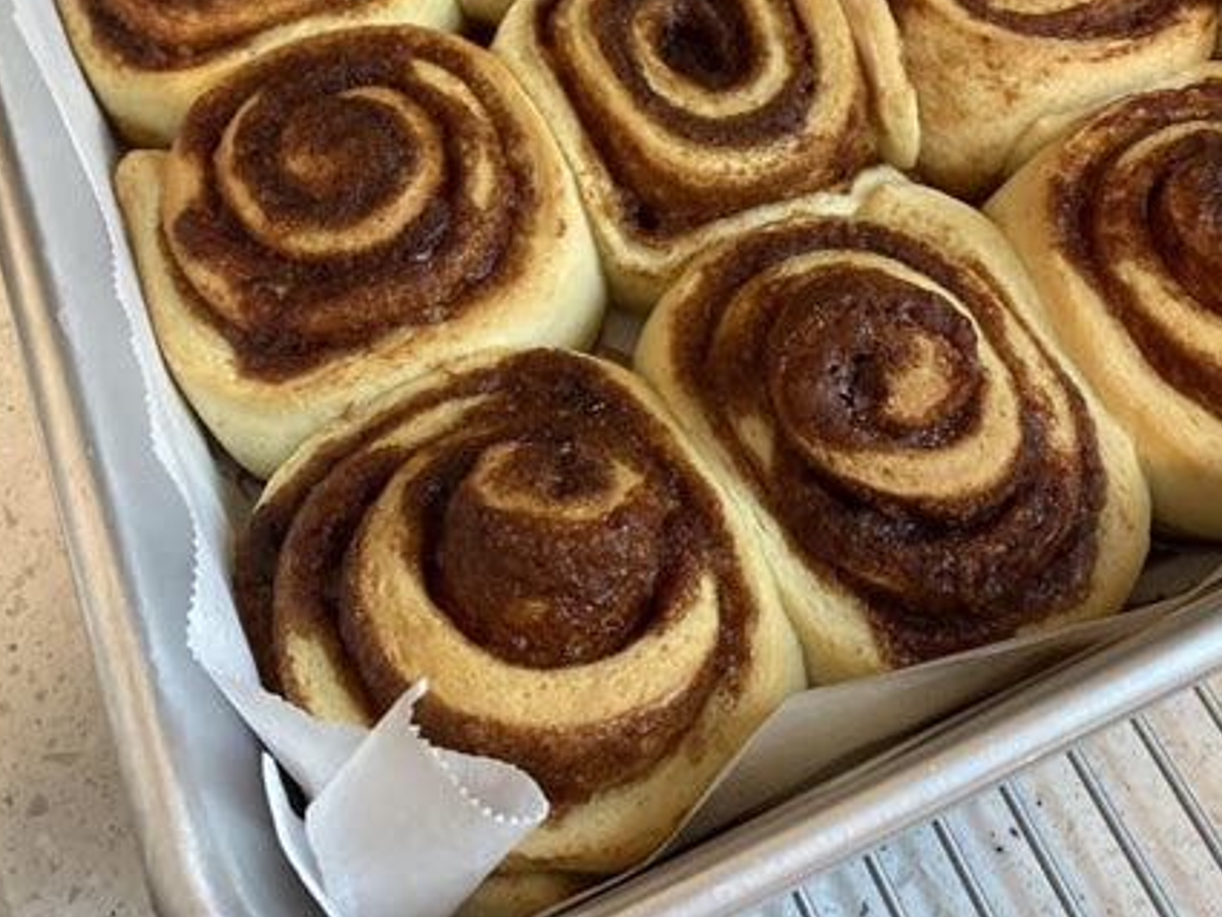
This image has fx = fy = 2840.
Input: If you measured straight from the cinnamon roll seen at (x=524, y=599) to point (x=1053, y=380) with a ruler, what would you get? I need it in m. Format: JSON
Output: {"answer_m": 0.096}
Input: Camera distance of the cinnamon roll seen at (x=524, y=599)? I need it in m. Format: JSON
Output: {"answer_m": 0.416}
Input: How far is point (x=1053, y=380) from me, looking through this camera? I need it in m. Format: JSON
Output: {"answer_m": 0.454}
Input: What's the camera depth reading for point (x=426, y=343)? I need it in m. Format: JSON
Output: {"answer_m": 0.461}
Input: What is the distance between point (x=426, y=343) and point (x=1053, y=461), measured point to point? I need it in m. Format: JSON
Output: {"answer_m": 0.102}
Input: Camera-to-point (x=1053, y=461) range? I need it in m. Format: JSON
Output: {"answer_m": 0.440}
